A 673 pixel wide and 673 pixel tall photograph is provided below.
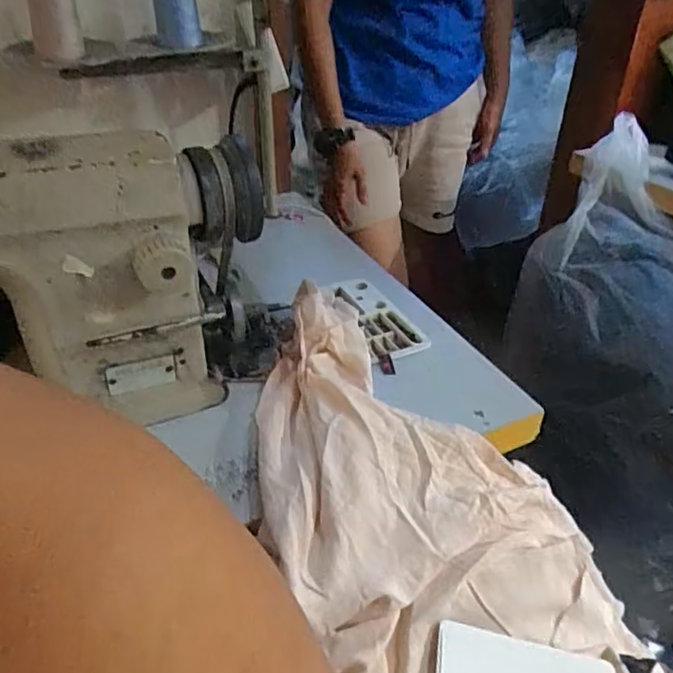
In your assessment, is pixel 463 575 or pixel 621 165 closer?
pixel 463 575

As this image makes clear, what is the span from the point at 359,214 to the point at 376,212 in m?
0.038

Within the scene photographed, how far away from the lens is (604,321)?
3.141 ft

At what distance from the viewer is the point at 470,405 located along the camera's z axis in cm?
54.7

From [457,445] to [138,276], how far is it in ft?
0.948

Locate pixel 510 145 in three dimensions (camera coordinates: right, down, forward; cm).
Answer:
(53.8, -59.3, 184.8)

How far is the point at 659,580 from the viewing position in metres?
0.973

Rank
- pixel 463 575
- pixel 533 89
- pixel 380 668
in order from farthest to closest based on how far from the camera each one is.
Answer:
pixel 533 89, pixel 463 575, pixel 380 668

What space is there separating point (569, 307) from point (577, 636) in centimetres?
67.4

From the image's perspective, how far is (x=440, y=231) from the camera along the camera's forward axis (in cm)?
151.5

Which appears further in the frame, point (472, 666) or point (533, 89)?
point (533, 89)

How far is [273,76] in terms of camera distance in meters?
0.767

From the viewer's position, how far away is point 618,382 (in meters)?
0.925

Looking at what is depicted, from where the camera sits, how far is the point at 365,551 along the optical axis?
1.348 ft

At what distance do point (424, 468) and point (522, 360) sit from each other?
0.643 meters

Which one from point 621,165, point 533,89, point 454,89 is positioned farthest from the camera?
point 533,89

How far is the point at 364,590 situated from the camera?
0.397 meters

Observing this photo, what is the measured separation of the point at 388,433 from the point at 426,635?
0.145 m

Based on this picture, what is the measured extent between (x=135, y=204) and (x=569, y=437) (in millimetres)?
771

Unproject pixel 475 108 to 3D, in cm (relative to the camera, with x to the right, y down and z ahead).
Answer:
(31.4, -51.5, 134.6)

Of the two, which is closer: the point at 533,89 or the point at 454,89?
the point at 454,89

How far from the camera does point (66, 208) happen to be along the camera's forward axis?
0.430 m

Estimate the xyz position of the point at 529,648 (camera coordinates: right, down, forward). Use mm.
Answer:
(127, 205, 407)
